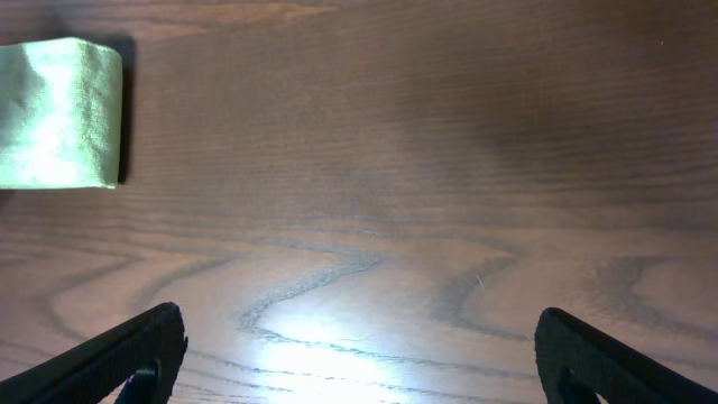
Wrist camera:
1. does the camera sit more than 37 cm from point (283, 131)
No.
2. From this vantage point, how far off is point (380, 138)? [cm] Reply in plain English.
Looking through the camera, point (380, 138) is about 24.5 cm away.
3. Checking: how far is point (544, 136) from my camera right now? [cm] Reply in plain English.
Relative to the camera, point (544, 136) sits at a depth of 22.1 cm.
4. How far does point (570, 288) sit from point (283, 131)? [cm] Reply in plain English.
Measured in 3D, the distance from point (283, 131) to point (570, 288) is 21.1 cm.
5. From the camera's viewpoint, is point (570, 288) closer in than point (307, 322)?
Yes.
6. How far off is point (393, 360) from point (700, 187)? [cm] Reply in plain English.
Between point (700, 187) and point (393, 360), the distance is 20.2 cm.
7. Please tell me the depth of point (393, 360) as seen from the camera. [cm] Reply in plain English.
The estimated depth of point (393, 360) from the camera is 23.1 cm.
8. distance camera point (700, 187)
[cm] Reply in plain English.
Relative to the camera, point (700, 187) sits at a depth of 20.0 cm.
